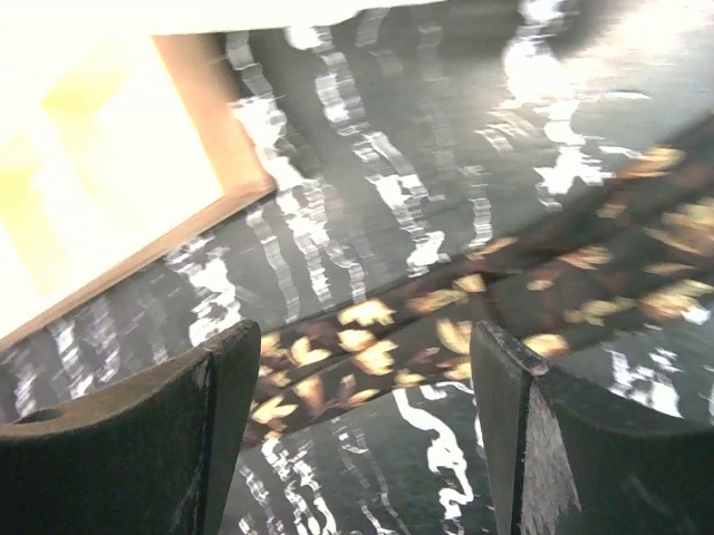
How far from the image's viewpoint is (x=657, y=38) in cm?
18.6

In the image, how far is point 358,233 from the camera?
0.920 feet

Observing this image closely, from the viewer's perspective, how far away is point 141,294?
397 mm

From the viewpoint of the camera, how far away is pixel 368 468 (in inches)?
12.88

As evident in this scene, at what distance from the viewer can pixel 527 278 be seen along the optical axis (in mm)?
238

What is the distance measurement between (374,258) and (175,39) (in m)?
0.163

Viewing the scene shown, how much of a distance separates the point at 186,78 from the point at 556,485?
27.0cm

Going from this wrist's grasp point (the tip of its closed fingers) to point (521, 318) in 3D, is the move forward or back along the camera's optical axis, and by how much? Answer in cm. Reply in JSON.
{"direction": "forward", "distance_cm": 9.6}

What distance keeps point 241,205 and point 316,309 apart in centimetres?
8.0

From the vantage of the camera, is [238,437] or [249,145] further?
[249,145]

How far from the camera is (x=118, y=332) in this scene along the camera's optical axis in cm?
42.6

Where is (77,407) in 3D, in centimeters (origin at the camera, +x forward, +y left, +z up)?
(8.4, 4.7, -2.4)

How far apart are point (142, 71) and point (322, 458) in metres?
0.281

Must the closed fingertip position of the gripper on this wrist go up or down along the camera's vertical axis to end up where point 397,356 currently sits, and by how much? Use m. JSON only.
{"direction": "down", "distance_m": 0.034}

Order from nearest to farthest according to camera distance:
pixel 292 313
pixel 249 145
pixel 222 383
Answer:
pixel 222 383
pixel 249 145
pixel 292 313

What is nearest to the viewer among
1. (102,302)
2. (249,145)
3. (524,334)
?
(524,334)

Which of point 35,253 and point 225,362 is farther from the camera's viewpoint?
point 35,253

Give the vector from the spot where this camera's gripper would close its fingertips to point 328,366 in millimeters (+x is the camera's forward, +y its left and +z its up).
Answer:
(169, 20, -45)

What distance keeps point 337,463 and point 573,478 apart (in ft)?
0.969

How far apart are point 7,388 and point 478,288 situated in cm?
56.7

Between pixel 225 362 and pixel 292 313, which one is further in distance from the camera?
pixel 292 313

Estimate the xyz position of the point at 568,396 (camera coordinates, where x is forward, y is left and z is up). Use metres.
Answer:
(0.082, -0.037, -0.023)

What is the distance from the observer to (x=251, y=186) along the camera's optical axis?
0.932ft

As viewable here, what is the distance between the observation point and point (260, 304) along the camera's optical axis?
33.4 cm

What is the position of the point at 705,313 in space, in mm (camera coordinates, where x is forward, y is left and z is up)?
(202, -154, -20)

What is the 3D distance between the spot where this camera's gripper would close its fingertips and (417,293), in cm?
12.6

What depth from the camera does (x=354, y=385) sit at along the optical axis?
0.312 metres
